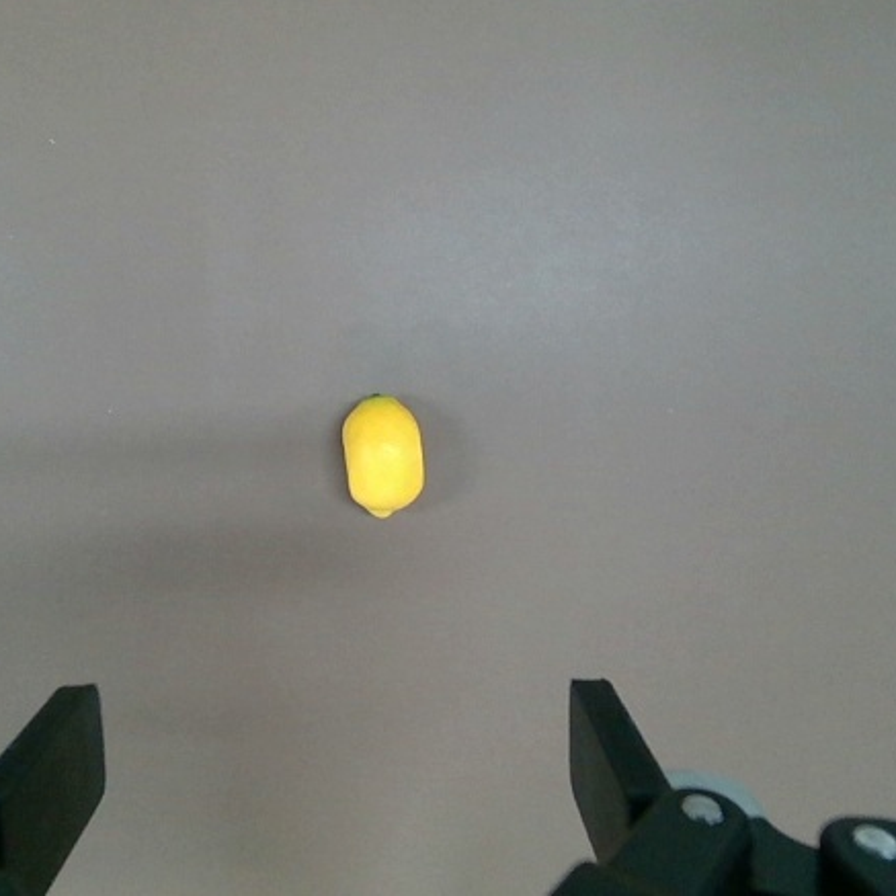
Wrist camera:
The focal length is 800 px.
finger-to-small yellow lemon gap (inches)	16.0
